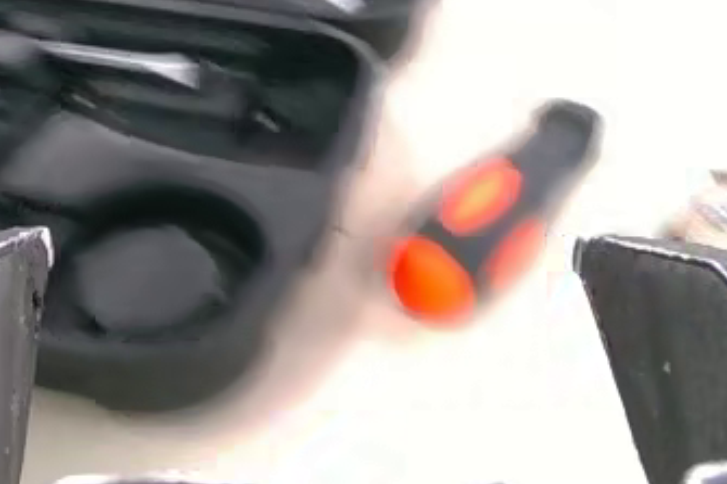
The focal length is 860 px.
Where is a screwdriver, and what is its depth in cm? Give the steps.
Location: (478, 231)
Edges: (466, 167), (534, 255)
Size in pixels = sqrt((534 - 466)**2 + (255 - 167)**2) = 111 px
Real size ~ 2.8 cm
Distance = focal length * real size / size in pixels = 860 * 2.8 / 111 = 21.7 cm
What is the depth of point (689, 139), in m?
0.26
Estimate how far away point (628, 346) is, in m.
0.10
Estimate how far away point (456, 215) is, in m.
0.21
